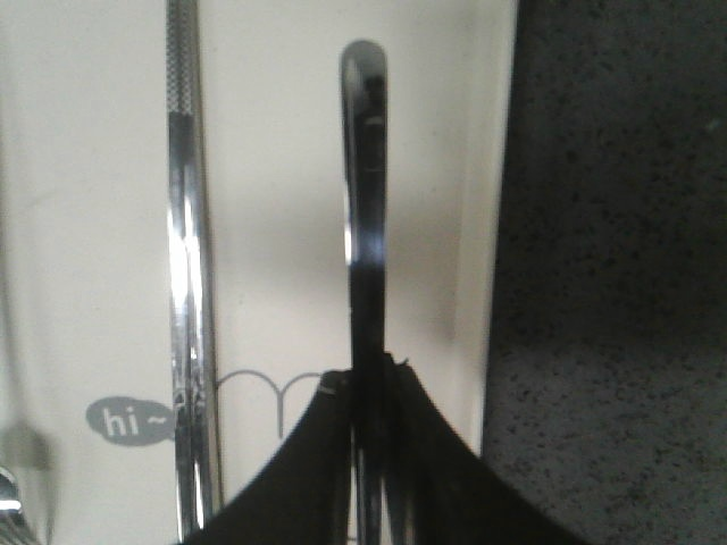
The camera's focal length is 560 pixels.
camera range to point (x=331, y=232) ... 0.17 m
point (x=316, y=123) z distance from camera ... 0.16 m
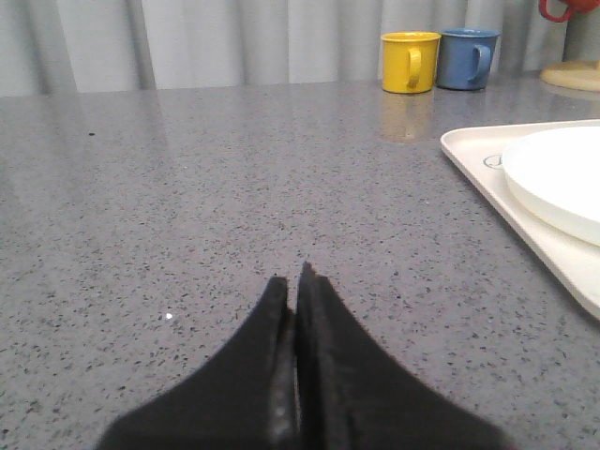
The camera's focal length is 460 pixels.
camera range to point (x=547, y=346) ... 0.20 m
point (x=91, y=389) z distance from camera ... 0.19 m
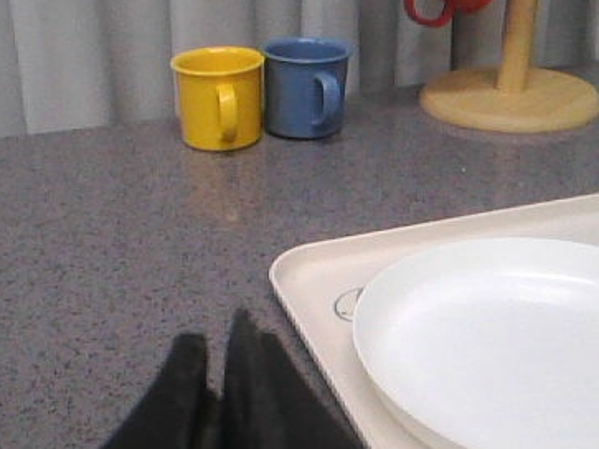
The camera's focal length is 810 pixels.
camera range to point (x=159, y=197) ... 0.59 m
point (x=368, y=172) z distance from camera ... 0.62 m
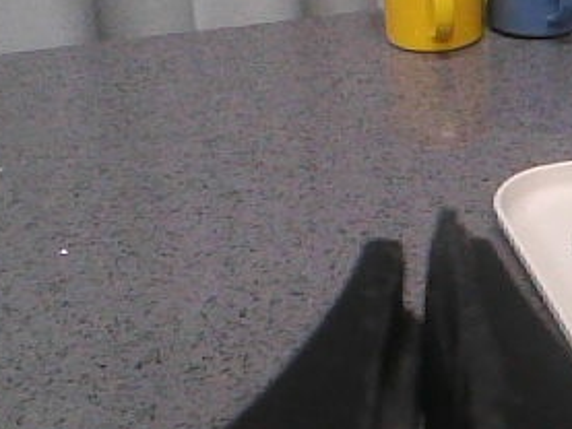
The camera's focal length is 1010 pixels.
camera range to point (x=46, y=316) ... 0.45 m
point (x=79, y=180) z distance from camera ... 0.55 m
